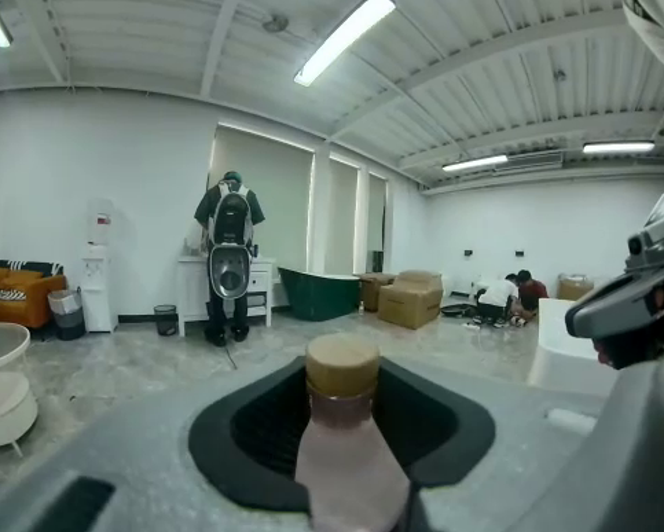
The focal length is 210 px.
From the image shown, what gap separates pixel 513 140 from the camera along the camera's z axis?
7.163ft

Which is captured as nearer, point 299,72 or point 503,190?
point 299,72

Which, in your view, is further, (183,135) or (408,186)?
(408,186)

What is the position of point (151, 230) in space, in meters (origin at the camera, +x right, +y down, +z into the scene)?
(-2.056, -0.381, 1.931)

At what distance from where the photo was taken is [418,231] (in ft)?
16.002

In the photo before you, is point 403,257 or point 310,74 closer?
point 310,74

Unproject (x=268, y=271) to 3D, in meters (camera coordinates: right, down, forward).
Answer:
(-0.727, 0.066, 2.339)

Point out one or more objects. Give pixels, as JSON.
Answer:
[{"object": "bottle", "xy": [348, 459]}]

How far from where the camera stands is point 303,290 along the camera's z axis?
101.76 inches

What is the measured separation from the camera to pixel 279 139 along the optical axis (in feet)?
9.152

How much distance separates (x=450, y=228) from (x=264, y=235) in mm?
4117

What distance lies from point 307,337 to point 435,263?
13.004ft

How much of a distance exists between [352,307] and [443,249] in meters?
3.024

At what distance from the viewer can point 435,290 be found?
2667mm

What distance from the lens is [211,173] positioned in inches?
91.35

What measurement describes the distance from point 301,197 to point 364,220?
4.425 feet

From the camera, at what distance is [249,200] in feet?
6.000

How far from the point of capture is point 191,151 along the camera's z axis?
2079 millimetres
